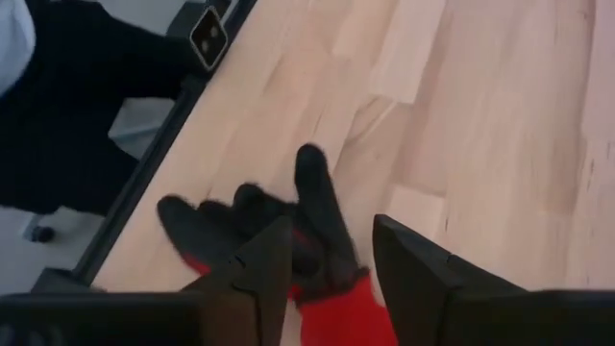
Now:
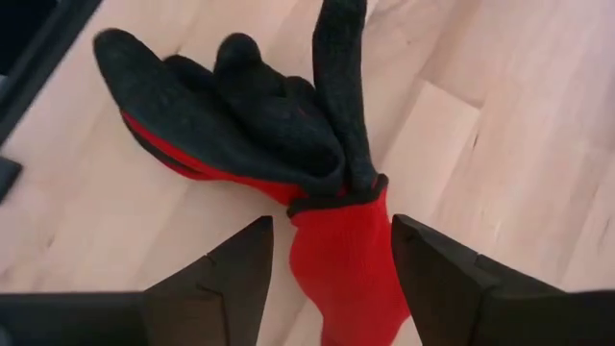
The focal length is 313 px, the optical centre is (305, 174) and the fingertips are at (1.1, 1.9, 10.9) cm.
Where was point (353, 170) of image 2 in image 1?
[331, 270]
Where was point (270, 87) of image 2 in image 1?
[272, 215]
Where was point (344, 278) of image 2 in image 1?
out of view
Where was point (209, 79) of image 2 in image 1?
[229, 213]
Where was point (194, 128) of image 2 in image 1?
[221, 251]
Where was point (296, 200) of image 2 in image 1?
[298, 296]
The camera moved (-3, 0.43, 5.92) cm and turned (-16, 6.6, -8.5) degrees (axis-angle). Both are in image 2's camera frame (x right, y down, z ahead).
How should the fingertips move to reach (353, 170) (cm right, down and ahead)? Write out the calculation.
Same point in image 1: (331, 270)
Lens distortion: small
With the camera's turn undone = (331, 270) rotated by (16, -6.6, 8.5) degrees = (287, 180)
Shift in x = 287 − 353 = -66 px
Pixels from centre = 287 − 305 = -18 px
Depth = (focal length × move right − pixels from centre × move ahead) ÷ shift = (313 × (-3) − (-18) × 5.92) ÷ (-66) = (-939 − (-106.56)) ÷ (-66) = -832.44 ÷ (-66) = 12.6 cm
Right of the camera = (x − centre x) × depth ÷ focal length = (353 − 305) × 12.6 ÷ 313 = 1.9 cm
Down from the camera = (y − centre y) × depth ÷ focal length = (170 − 174) × 12.6 ÷ 313 = -0.2 cm
Offset = (right, down, depth) − fingertips = (1.9, -0.2, 12.6) − (1.1, 1.9, 10.9) = (0.8, -2.1, 1.7) cm
Is that point where the fingertips would close? no
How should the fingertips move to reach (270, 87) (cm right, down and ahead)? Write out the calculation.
Same point in image 1: (272, 215)
Lens distortion: small
With the camera's turn undone = (272, 215) rotated by (16, -6.6, 8.5) degrees = (235, 119)
Shift in x = 235 − 270 = -35 px
Pixels from centre = 235 − 305 = -70 px
Depth = (focal length × move right − pixels from centre × move ahead) ÷ shift = (313 × (-3) − (-70) × 5.92) ÷ (-35) = (-939 − (-414.4)) ÷ (-35) = -524.6 ÷ (-35) = 15.0 cm
Right of the camera = (x − centre x) × depth ÷ focal length = (270 − 305) × 15.0 ÷ 313 = -1.7 cm
Down from the camera = (y − centre y) × depth ÷ focal length = (87 − 174) × 15.0 ÷ 313 = -4.2 cm
Offset = (right, down, depth) − fingertips = (-1.7, -4.2, 15.0) − (1.1, 1.9, 10.9) = (-2.8, -6.1, 4.1) cm
Is that point where the fingertips would close? no
